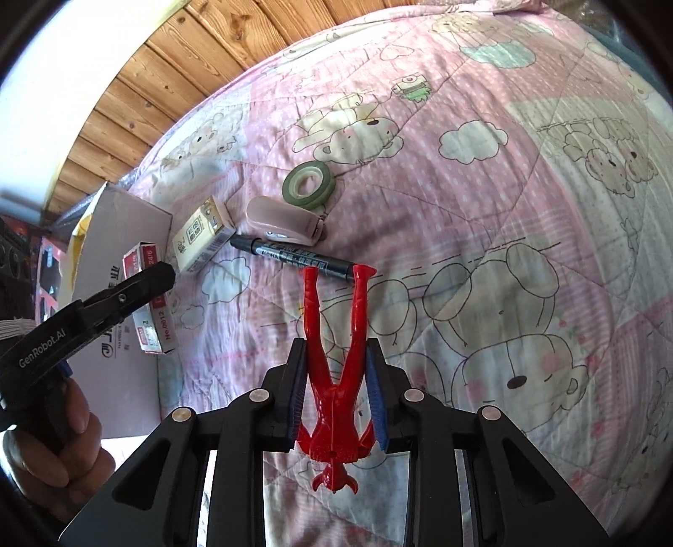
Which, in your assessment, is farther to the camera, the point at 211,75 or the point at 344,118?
the point at 211,75

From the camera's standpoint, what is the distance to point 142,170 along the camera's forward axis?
17.54 inches

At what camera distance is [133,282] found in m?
0.114

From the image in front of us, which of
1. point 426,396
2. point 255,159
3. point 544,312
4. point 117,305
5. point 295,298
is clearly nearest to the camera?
point 426,396

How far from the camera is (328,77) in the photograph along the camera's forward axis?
0.263 metres

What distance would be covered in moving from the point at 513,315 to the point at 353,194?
15.0cm

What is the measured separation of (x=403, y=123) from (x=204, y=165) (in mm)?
274

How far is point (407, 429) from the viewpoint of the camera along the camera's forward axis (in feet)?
0.216

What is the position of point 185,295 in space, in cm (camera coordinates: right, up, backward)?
(-16.6, -1.9, -25.9)

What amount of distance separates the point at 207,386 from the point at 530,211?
0.313m

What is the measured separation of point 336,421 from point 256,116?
36.6cm

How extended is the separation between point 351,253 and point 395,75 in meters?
0.223

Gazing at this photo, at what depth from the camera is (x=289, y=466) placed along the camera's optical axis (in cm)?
16.5

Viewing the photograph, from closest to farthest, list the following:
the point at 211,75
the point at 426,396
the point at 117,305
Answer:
the point at 426,396
the point at 117,305
the point at 211,75

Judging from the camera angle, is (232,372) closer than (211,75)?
Yes

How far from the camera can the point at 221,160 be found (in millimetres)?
295

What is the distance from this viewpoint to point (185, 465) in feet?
0.147

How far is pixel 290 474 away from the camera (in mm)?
163

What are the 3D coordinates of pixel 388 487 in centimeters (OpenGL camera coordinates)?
(3.8, -14.4, -13.4)

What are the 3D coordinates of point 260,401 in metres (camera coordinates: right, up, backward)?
(-0.023, -0.038, -0.072)

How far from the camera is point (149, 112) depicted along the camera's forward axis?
0.340m

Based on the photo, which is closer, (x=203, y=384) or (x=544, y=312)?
(x=544, y=312)

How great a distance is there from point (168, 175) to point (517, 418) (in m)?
0.548
